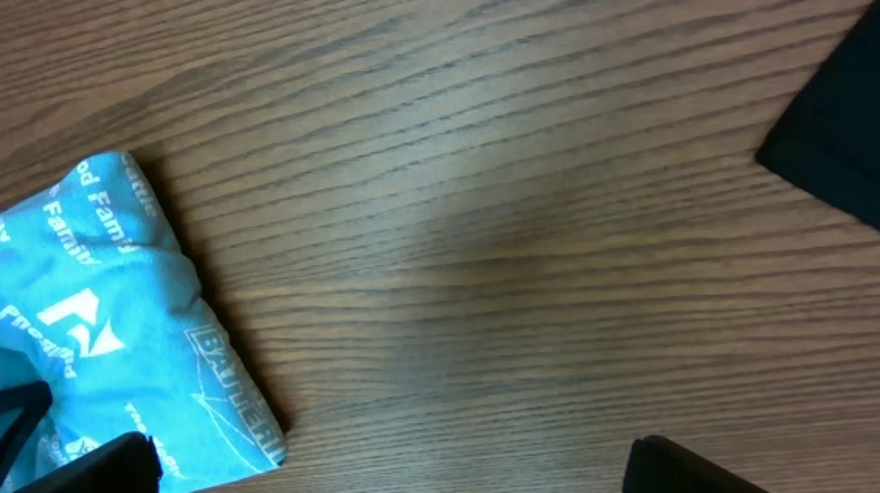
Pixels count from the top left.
Q1. Find the gripper displacement, left-right and up-down in the camera view, that aligns it with the dark cloth at (824, 149). Roughly is fine.
A1. right 19 cm, up 3 cm

Q2. How big is the sideways gap from the hand to the blue cloth at (48, 289), and which way? Roughly is fine.
A2. left 18 cm

Q3. Distance from the jaw tips to the dark cloth at (824, 149) along the approach axis? Roughly is fine.
A3. 15 cm

